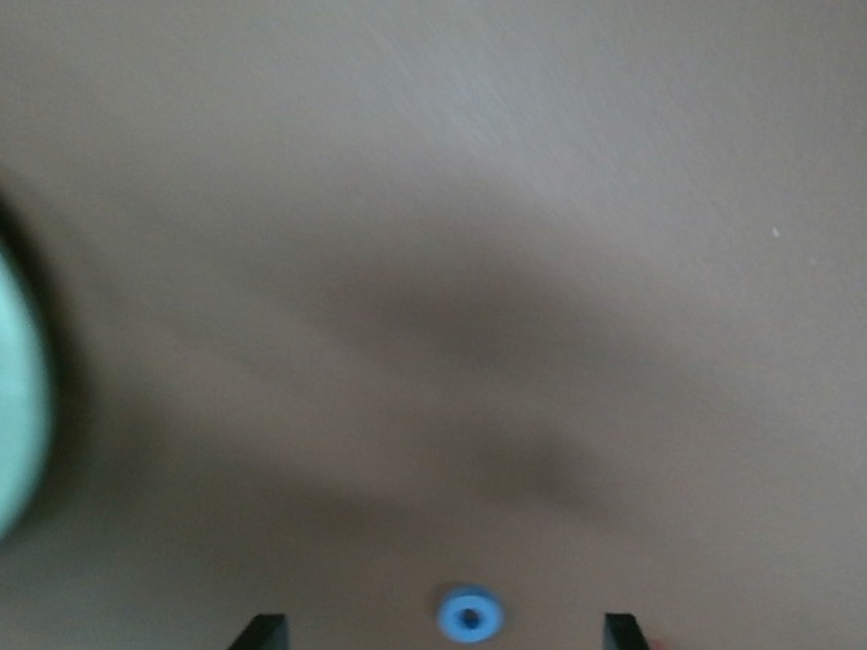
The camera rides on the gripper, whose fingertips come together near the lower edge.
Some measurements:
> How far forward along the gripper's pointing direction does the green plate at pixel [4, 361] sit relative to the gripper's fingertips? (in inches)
Still 2.8 in.
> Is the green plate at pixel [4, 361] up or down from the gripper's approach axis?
It's up.
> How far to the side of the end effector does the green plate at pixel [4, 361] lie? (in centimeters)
Something like 16.7 cm to the left.
